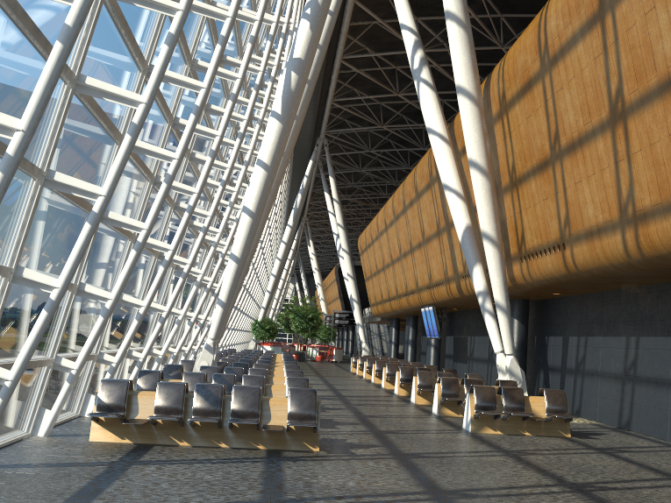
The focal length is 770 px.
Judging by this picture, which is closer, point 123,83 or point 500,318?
point 123,83

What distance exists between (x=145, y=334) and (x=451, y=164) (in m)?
9.34

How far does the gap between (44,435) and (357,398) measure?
11.5 metres

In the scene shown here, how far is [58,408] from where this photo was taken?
10.8m

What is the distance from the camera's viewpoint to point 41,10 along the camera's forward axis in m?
7.49

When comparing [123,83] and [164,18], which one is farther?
[164,18]

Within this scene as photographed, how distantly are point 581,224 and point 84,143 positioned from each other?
9.04 metres

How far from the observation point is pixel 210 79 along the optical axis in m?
11.5

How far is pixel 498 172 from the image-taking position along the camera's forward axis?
18717 mm

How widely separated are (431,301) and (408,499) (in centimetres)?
2177

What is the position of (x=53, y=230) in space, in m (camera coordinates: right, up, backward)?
(-3.50, 0.26, -9.57)

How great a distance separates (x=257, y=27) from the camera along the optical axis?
14.4 metres

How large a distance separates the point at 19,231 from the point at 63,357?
3115mm

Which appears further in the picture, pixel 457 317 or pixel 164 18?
pixel 457 317

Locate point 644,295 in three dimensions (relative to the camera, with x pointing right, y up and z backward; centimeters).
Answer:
(633, -92, -1600)

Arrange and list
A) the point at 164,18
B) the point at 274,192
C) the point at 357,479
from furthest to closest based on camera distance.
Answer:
1. the point at 274,192
2. the point at 164,18
3. the point at 357,479

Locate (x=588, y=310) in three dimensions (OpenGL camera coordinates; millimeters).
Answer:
(6113, -1447, -18824)

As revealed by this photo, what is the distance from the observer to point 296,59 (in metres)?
17.9

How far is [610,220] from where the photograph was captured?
1330 cm

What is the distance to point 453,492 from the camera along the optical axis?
8330 mm

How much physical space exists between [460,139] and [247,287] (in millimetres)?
18993

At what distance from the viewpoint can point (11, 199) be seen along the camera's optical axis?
8020 millimetres

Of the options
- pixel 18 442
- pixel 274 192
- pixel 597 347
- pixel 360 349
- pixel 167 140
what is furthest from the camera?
pixel 360 349
